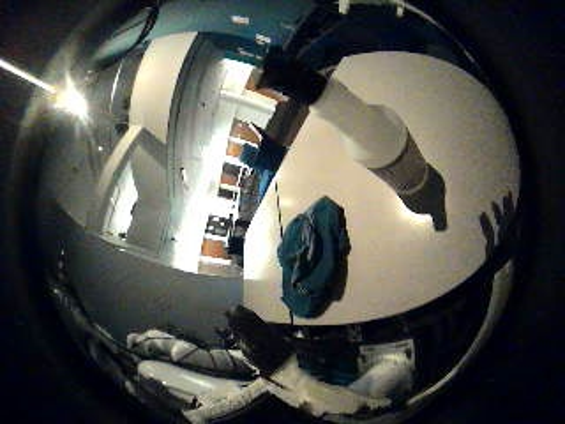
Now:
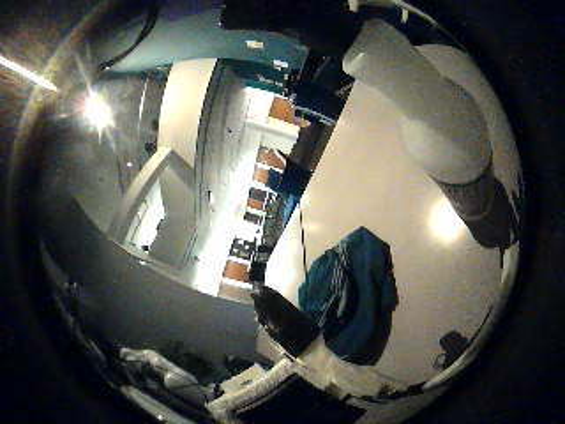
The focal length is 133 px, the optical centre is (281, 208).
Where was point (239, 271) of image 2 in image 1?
[217, 247]
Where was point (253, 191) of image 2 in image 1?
[227, 166]
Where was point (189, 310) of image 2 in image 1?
[175, 290]
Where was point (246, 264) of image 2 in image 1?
[223, 240]
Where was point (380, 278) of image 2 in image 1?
[337, 232]
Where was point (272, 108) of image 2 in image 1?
[250, 81]
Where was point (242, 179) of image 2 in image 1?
[216, 154]
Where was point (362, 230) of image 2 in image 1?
[325, 198]
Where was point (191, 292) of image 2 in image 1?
[173, 273]
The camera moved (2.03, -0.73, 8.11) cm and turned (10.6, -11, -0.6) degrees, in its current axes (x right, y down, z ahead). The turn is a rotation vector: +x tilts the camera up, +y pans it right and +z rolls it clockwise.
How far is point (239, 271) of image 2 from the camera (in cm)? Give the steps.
In image 1: (217, 247)
Lens distortion: small
Without the rotation = (217, 247) rotated by (-10.6, 11, 0.6) degrees = (242, 271)
Disparity in x = 242 - 239 = 3 px, too small to triangulate
Depth by eye: about 516.6 cm
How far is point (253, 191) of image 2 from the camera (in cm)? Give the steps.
In image 1: (227, 166)
Lens distortion: small
Without the rotation = (227, 166) rotated by (-10.6, 11, 0.6) degrees = (257, 193)
Disparity in x = 257 - 253 = 4 px, too small to triangulate
Depth by eye: about 610.0 cm
